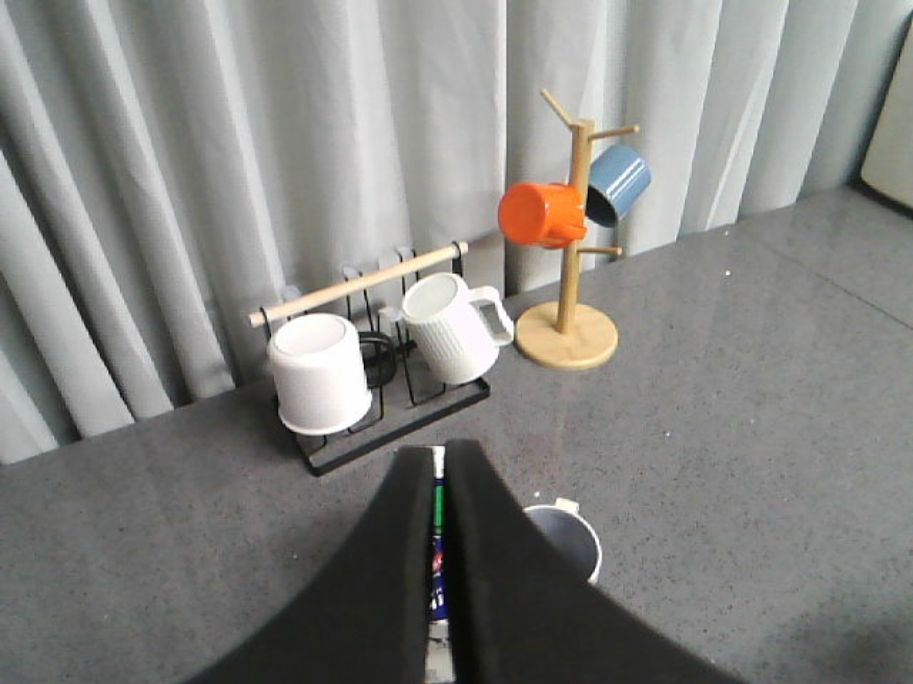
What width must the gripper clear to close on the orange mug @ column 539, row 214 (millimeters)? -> Width-wise, the orange mug @ column 539, row 214 comes in at 64mm.
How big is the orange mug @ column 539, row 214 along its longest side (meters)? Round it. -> Tip to tip, the orange mug @ column 539, row 214 measures about 0.09m.
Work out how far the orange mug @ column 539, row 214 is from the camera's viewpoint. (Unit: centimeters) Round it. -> In this image, the depth of the orange mug @ column 539, row 214 is roughly 72cm.
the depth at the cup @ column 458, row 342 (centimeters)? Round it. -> The cup @ column 458, row 342 appears at a camera distance of 73cm.
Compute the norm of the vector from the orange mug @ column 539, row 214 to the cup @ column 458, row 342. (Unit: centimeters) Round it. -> Measured point to point, the orange mug @ column 539, row 214 and the cup @ column 458, row 342 are 16cm apart.
